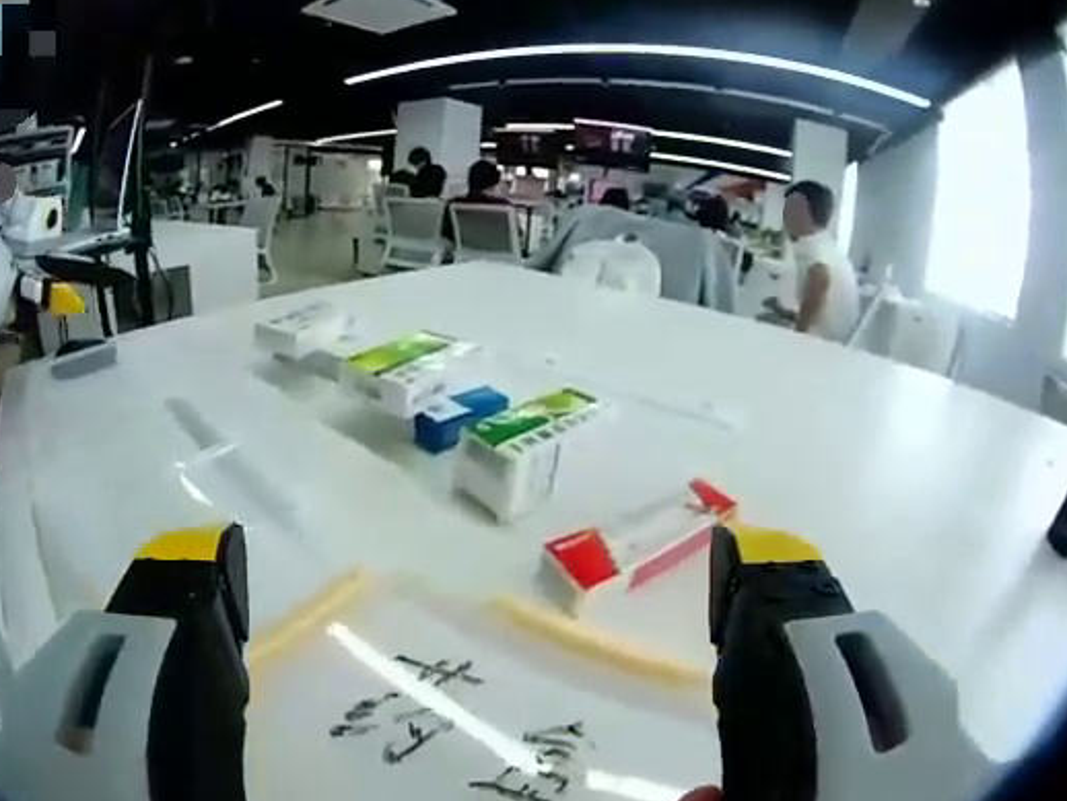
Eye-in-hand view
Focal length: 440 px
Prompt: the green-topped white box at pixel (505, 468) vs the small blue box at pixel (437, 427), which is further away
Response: That would be the small blue box.

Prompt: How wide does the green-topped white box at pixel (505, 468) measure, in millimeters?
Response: Roughly 58 mm.

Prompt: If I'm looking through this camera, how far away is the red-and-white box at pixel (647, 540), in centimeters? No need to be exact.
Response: It's 22 cm away.

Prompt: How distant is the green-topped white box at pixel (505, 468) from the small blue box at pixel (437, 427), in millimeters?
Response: Close to 95 mm.

